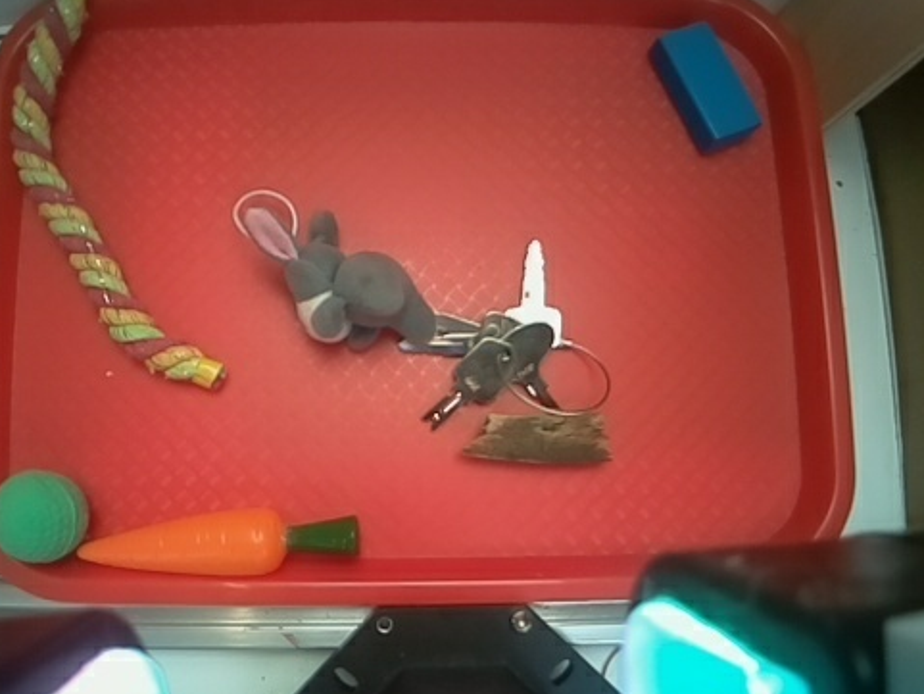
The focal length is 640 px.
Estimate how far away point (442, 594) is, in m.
0.271
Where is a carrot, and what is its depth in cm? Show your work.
Location: (212, 541)
Edges: (85, 543), (358, 543)
Size in pixels = 358 - 85 = 273 px
Real size ≈ 11.8 cm
Depth = focal length × real size / size in pixels = 640 × 11.8 / 273 = 27.7 cm
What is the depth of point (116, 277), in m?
0.284
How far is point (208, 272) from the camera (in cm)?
29.3
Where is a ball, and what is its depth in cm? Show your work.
Location: (37, 516)
Edges: (38, 471), (38, 564)
Size in pixels = 564 - 471 = 93 px
Real size ≈ 3.8 cm
Depth = focal length × real size / size in pixels = 640 × 3.8 / 93 = 26.2 cm
